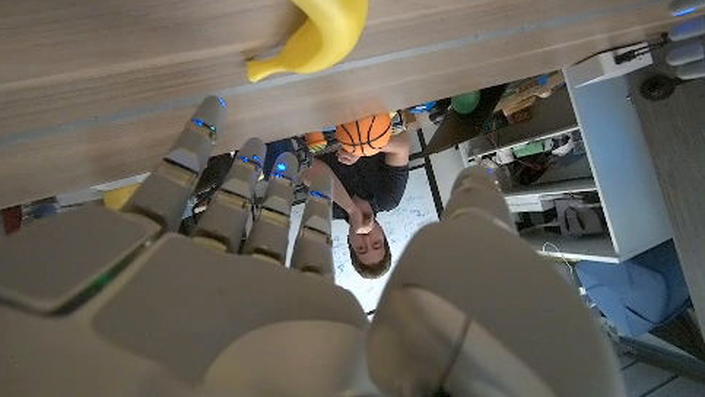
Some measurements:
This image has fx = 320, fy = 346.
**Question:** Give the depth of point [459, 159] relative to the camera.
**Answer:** 243 cm

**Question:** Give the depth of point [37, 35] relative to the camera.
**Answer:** 16 cm

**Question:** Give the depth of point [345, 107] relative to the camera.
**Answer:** 49 cm

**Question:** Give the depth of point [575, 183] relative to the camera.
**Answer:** 186 cm

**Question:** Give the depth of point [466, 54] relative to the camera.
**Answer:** 42 cm

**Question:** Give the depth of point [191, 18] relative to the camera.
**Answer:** 19 cm

